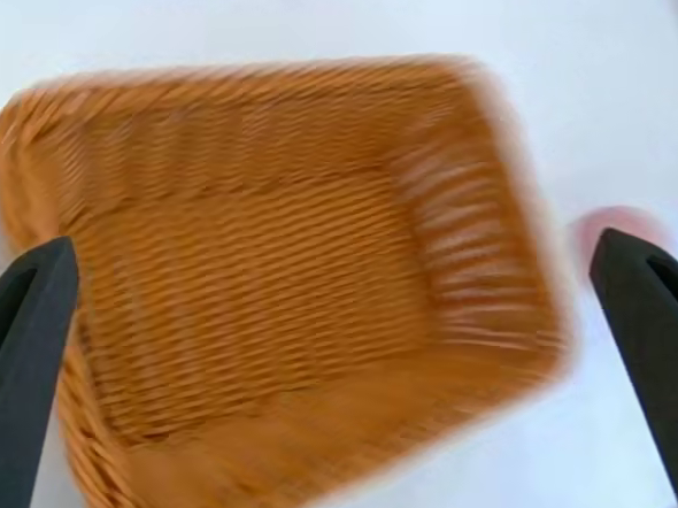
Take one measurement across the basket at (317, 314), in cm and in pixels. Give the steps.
Actual size ≈ 20.2 cm
Edge pixels: (225, 70), (343, 482)
Apparent size = √((343 − 225)² + (482 − 70)²) = 429 px
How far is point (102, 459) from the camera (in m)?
0.29
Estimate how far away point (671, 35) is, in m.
0.76
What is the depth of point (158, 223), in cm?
40.6
